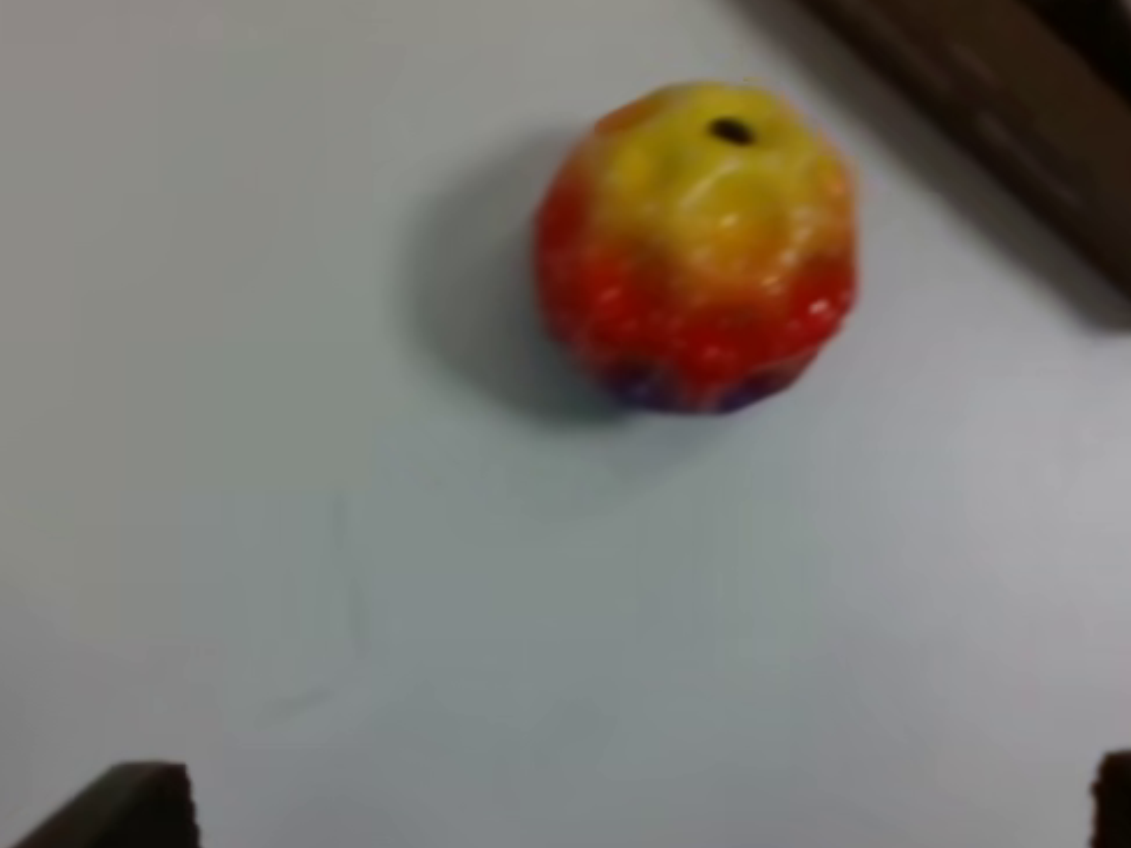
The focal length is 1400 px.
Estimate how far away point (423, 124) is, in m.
0.32
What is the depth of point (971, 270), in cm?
34.2
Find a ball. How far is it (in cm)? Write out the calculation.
Position in the image: (702, 247)
Edge pixels: (694, 82), (694, 412)
Apparent size = 412 - 82 = 330 px
Actual size ≈ 6.6 cm
Depth = focal length · actual size / apparent size = 1400 · 6.6 / 330 = 28.0 cm
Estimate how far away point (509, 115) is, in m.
0.33
